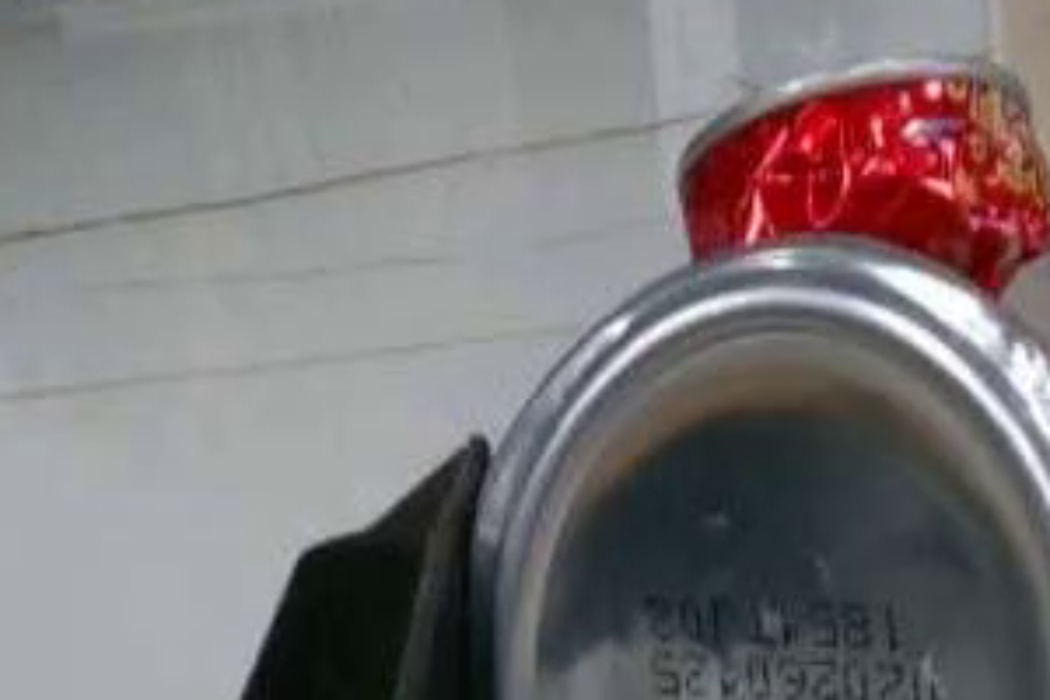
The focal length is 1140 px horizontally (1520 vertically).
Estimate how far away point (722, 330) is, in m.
0.106
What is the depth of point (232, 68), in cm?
47.0
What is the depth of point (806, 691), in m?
0.105
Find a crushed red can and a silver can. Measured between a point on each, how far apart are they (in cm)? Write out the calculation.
Crushed red can: pixel (918, 159), depth ≈ 14.8 cm
Silver can: pixel (799, 614), depth ≈ 10.6 cm
Offset across the image ≈ 4.7 cm
Depth offset = 14.8 − 10.6 = 4.2 cm
Distance = √(offset across the image² + depth offset²) = √(4.7² + 4.2²) = 6.3 cm
